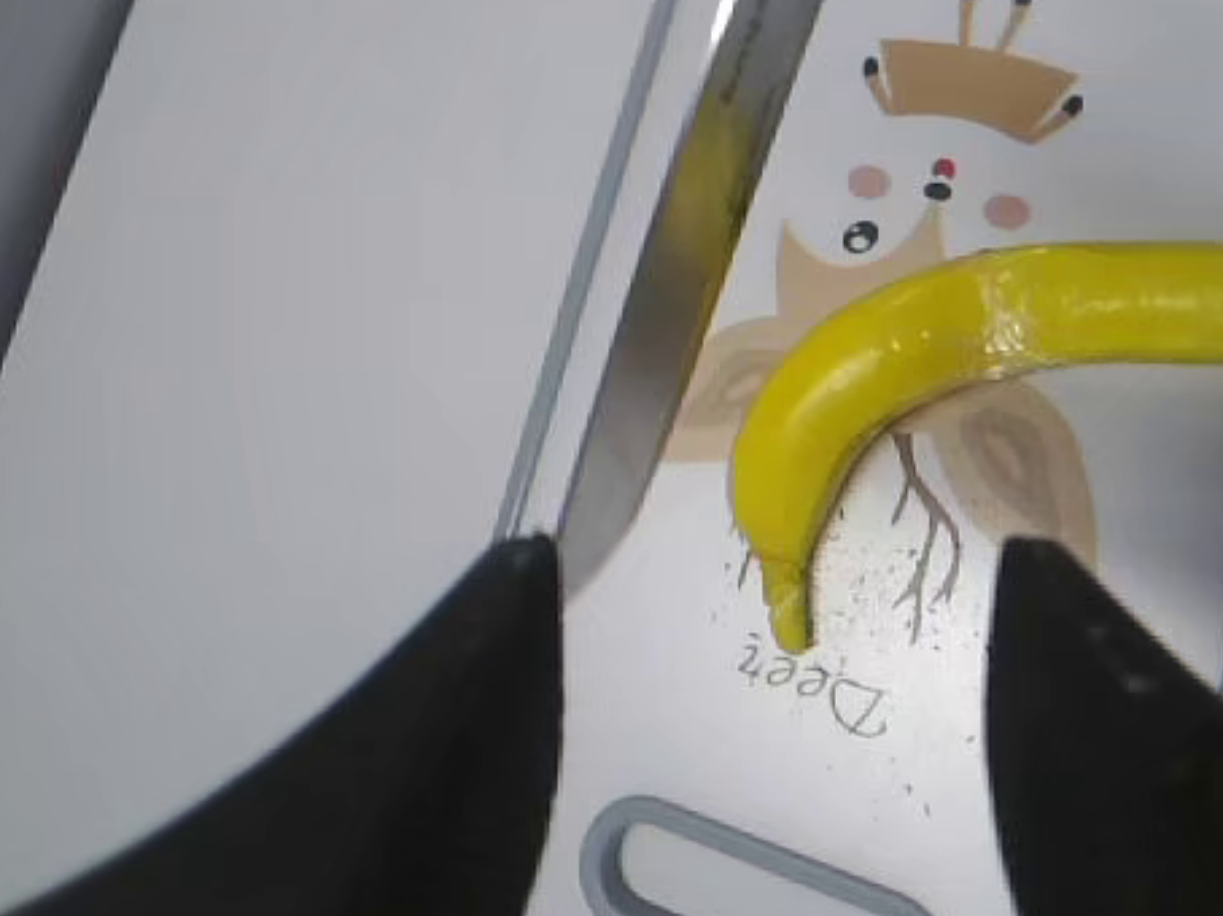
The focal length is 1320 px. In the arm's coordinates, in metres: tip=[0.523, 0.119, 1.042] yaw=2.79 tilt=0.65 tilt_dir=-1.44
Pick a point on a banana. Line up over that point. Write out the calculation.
Banana: pixel (995, 313)
Spot straight below the gripper: (1073, 599)
Gap right in the image ≈ -0.014 m
Gap up in the image ≈ 0.075 m
Image right, in the arm's axes = (cos(yaw), sin(yaw)) = (cos(2.79), sin(2.79)) = (-0.939, 0.344)
Image up, in the arm's axes = (-sin(yaw), cos(yaw)) = (-0.344, -0.939)
Move = gap right × image right + gap up × image up = -0.014 × (-0.939, 0.344) + 0.075 × (-0.344, -0.939) = (-0.013, -0.075) m
Goal = tip + move = (0.523, 0.119) + (-0.013, -0.075) = (0.510, 0.044) m
Distance to move = √((-0.013)² + (-0.075)²) = 0.076 m
Lined up before the move (within 0.02 m)? 0.076 ≥ 0.02, so no
